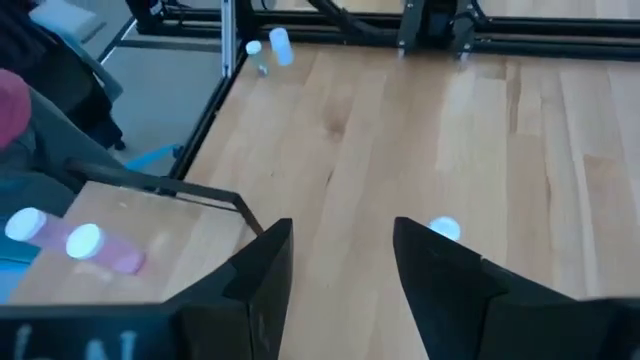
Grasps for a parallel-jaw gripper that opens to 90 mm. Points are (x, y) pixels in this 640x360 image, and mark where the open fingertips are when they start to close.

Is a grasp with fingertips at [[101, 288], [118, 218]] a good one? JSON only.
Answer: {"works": true}

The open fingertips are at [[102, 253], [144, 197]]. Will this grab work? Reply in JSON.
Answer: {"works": false, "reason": "finger_hits_object"}

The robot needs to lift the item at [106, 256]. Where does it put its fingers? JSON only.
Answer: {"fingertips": [[90, 279], [126, 226]]}

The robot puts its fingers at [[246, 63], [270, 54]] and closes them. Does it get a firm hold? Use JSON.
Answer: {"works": true}

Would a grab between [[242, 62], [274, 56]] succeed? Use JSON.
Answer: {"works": true}

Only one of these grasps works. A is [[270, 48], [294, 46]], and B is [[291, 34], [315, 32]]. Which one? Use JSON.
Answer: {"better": "A", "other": "misses"}

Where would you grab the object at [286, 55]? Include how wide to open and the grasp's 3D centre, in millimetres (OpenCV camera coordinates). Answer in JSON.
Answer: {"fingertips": [[268, 52], [295, 43]], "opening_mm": 53, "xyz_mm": [-69, -240, 599]}

